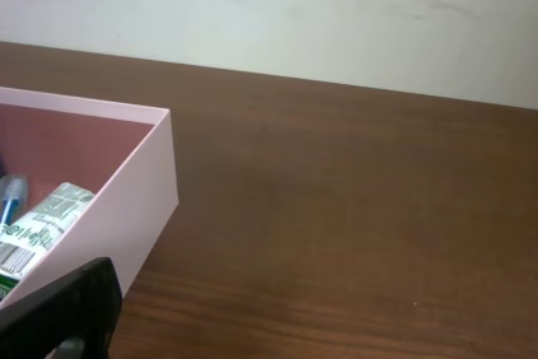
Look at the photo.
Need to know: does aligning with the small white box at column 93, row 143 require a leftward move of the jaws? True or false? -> True.
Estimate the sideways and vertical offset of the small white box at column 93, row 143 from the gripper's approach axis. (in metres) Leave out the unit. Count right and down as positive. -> [-0.183, 0.078]
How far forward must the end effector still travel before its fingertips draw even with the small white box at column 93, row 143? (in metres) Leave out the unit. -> 0.226
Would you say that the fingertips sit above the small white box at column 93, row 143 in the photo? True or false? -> False.
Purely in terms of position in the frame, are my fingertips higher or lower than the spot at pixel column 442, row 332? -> Higher.
